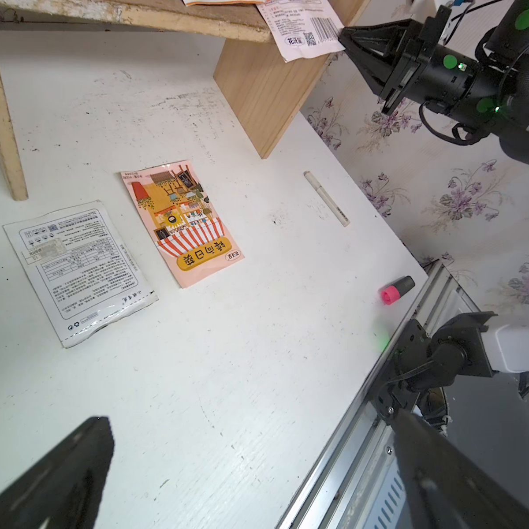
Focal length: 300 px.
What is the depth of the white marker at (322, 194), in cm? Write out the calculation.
Real size ≈ 13.3 cm
Opposite edges: (305, 171), (347, 225)
Apparent size = √((347 − 305)² + (225 − 171)²) = 68 px
Depth = focal length × real size / apparent size = 300 × 13.3 / 68 = 58.7 cm
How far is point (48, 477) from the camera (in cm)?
6.7
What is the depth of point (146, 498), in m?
0.284
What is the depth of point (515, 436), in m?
0.561
